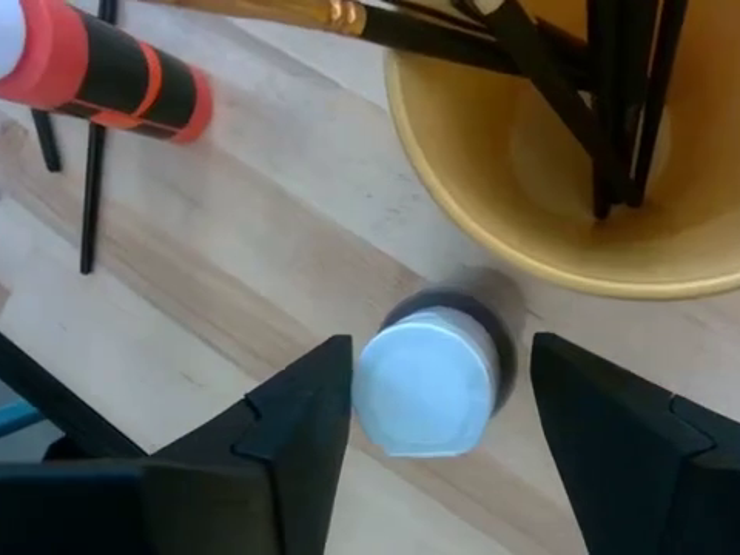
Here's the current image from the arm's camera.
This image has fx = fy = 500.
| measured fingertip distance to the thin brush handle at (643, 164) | 3 inches |
